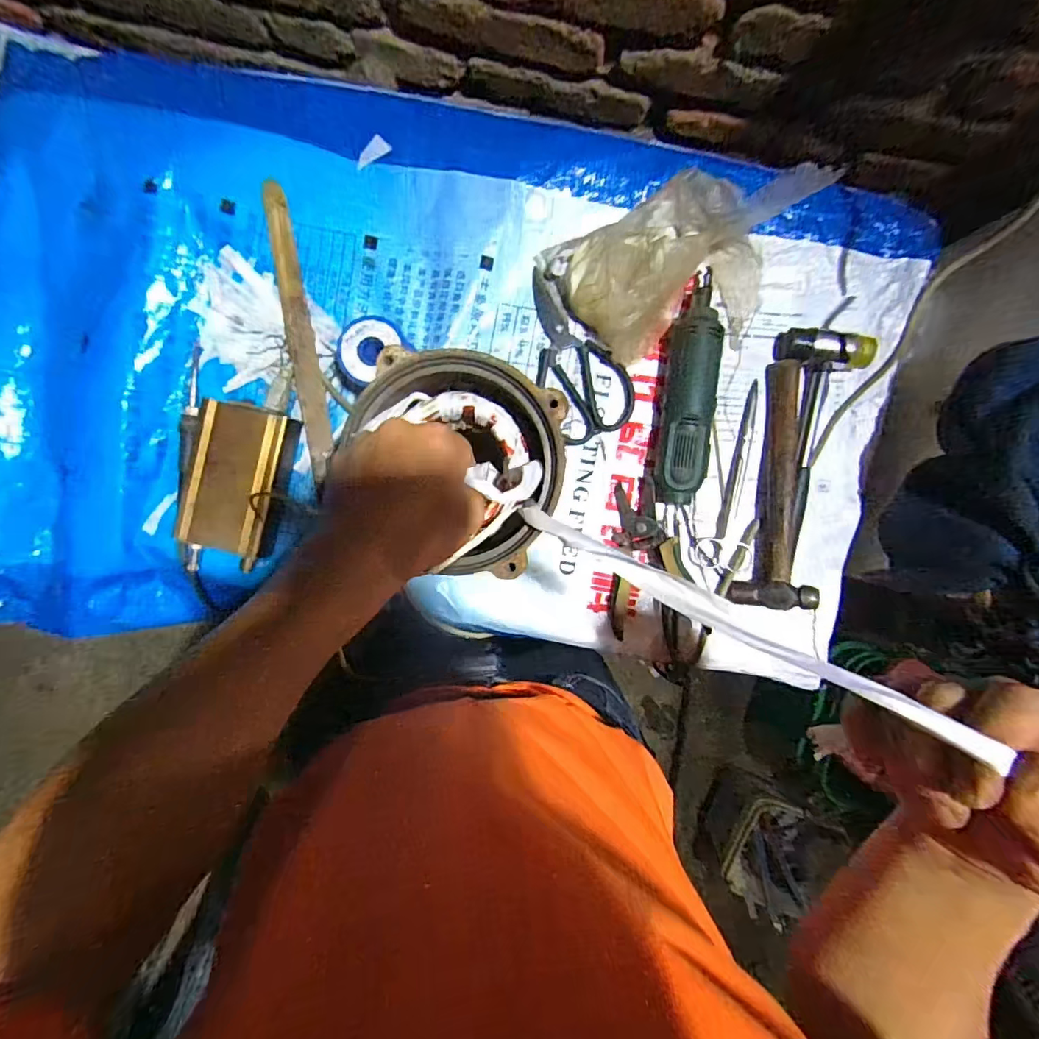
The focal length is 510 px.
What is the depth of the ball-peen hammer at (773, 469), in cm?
49.0
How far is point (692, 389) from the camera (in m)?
0.47
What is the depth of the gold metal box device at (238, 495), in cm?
50.1
